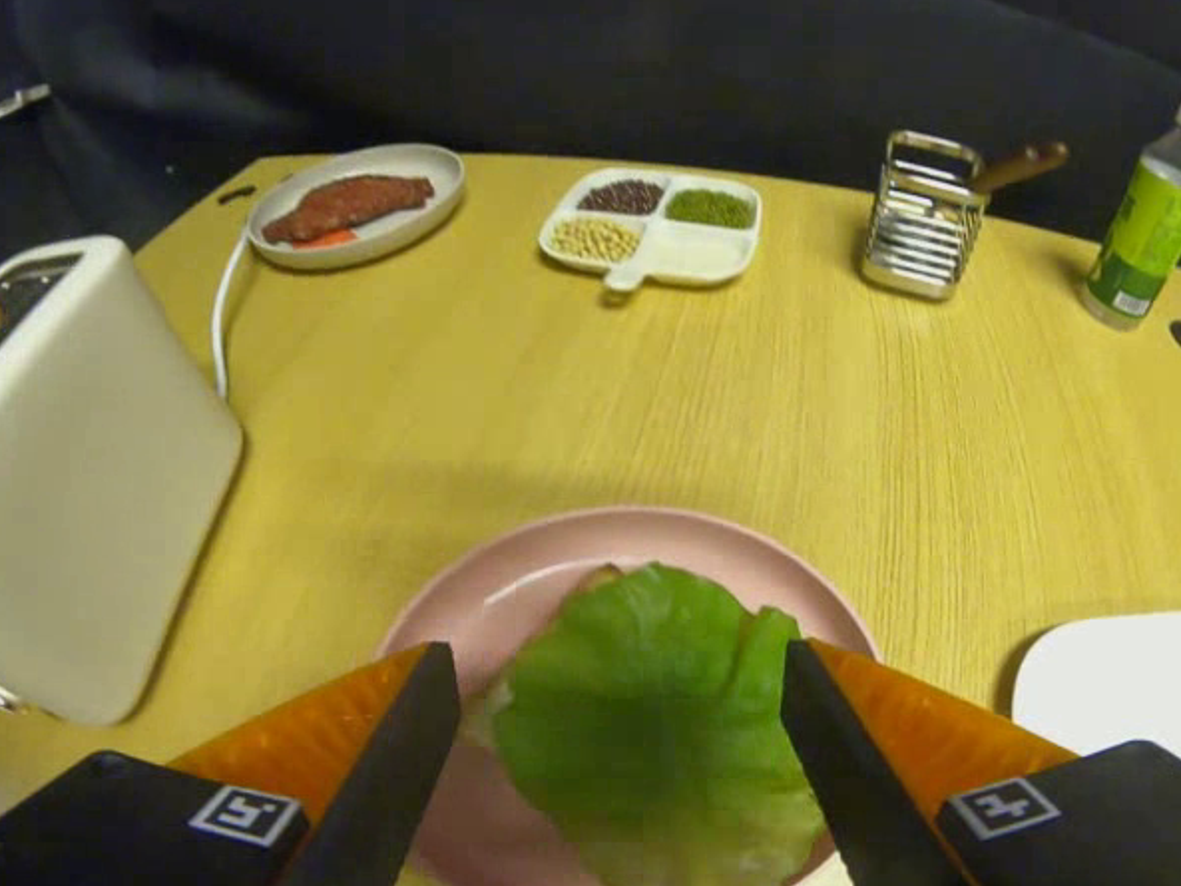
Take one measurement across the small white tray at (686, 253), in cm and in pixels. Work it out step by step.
Real size ~ 16.3 cm
Edges: (544, 221), (758, 242)
Size in pixels = sqrt((758 - 544)**2 + (242 - 221)**2) = 215 px
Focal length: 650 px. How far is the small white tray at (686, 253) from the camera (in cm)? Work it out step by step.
Distance = focal length * real size / size in pixels = 650 * 16.3 / 215 = 49.3 cm
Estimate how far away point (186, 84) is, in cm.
61.8
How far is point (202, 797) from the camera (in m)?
0.06
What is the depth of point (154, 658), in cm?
22.8
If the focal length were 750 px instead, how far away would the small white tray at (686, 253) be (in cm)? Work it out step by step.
Distance = focal length * real size / size in pixels = 750 * 16.3 / 215 = 56.9 cm
